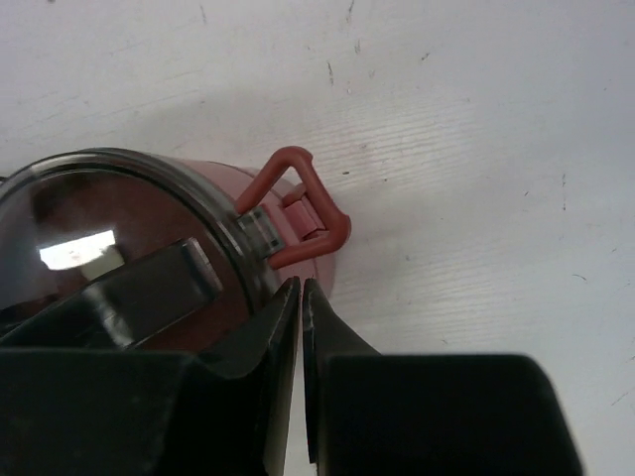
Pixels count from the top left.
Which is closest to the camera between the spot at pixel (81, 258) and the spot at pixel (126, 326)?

The nearer to the camera, of the spot at pixel (81, 258) and the spot at pixel (126, 326), is the spot at pixel (126, 326).

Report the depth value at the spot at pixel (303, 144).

The spot at pixel (303, 144) has a depth from the camera of 27.9 cm.

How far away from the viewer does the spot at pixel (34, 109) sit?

In camera coordinates, the spot at pixel (34, 109) has a depth of 31.4 cm.

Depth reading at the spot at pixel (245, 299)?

The spot at pixel (245, 299) has a depth from the camera of 13.9 cm.

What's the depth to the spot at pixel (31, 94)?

Relative to the camera, the spot at pixel (31, 94) sits at a depth of 31.3 cm.

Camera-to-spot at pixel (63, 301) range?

The camera sees the spot at pixel (63, 301) at a depth of 11.7 cm.

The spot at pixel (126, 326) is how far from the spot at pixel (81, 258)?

The vector from the spot at pixel (81, 258) to the spot at pixel (126, 326) has a length of 5.6 cm.

